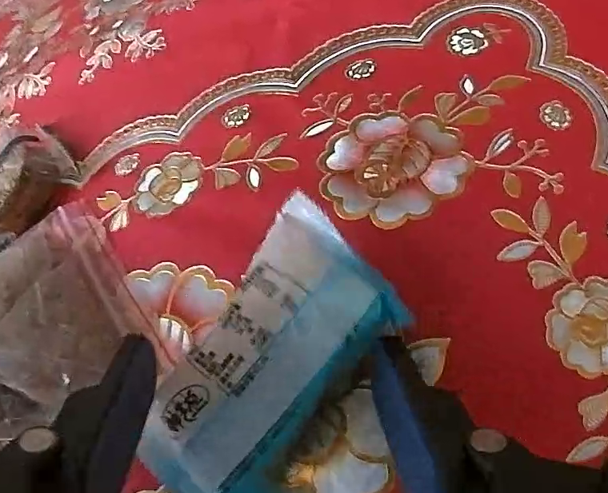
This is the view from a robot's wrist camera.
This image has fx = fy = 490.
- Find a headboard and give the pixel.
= Not in the image.
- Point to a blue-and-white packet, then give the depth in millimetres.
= (268, 357), 116 millimetres
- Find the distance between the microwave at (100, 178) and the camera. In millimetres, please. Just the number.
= No microwave in view.
